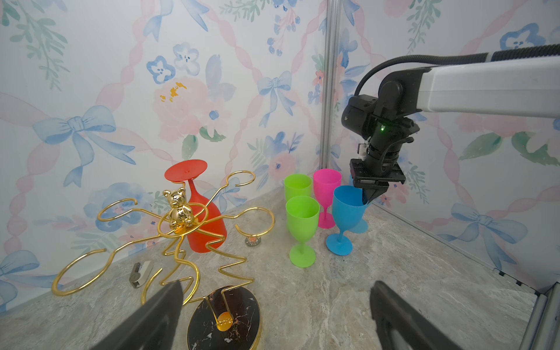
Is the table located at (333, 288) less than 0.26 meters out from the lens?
nope
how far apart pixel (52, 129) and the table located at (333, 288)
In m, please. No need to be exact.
0.74 meters
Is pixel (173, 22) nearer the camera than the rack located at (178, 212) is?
nope
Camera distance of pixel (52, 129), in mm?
441 millimeters
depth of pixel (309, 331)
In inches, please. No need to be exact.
16 inches
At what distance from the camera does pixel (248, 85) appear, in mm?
649 millimeters
